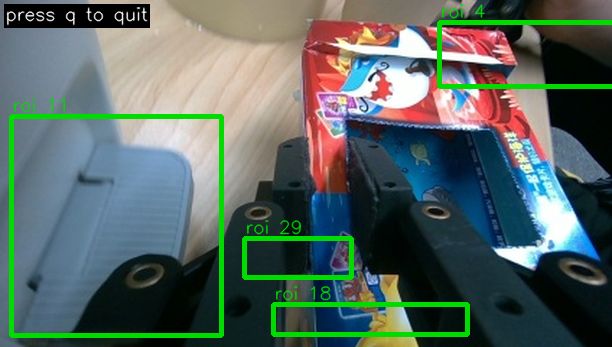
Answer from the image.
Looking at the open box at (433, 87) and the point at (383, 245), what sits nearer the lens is the point at (383, 245).
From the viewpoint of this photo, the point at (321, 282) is 0.090 m away.
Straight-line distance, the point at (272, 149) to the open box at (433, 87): 0.092 m.
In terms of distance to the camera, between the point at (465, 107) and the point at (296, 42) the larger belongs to the point at (296, 42).
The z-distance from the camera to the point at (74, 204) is 0.107 m.
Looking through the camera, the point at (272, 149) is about 0.183 m away.
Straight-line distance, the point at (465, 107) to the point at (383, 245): 0.094 m.
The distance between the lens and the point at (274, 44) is 0.245 m.
